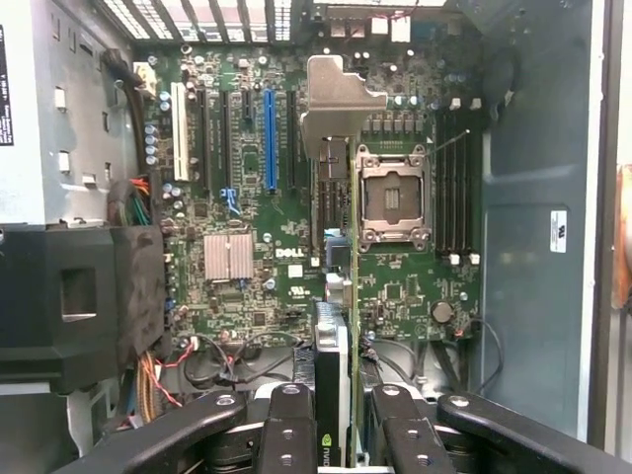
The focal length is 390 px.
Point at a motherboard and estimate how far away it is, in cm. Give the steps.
Pixel: (258, 234)
Edges: (160, 191), (479, 180)
Span in the image = √((479 − 160)² + (191 − 180)²) = 319 px
Physical span ≈ 30.5 cm
Depth = focal length × physical span / span in the image = 390 × 30.5 / 319 = 37.3 cm
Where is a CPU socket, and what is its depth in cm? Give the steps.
Pixel: (393, 188)
Edges: (392, 154), (395, 242)
Span in the image = √((395 − 392)² + (242 − 154)²) = 88 px
Physical span ≈ 8.4 cm
Depth = focal length × physical span / span in the image = 390 × 8.4 / 88 = 37.2 cm
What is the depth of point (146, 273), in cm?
30.2
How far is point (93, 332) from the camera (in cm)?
24.0
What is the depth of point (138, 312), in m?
0.29
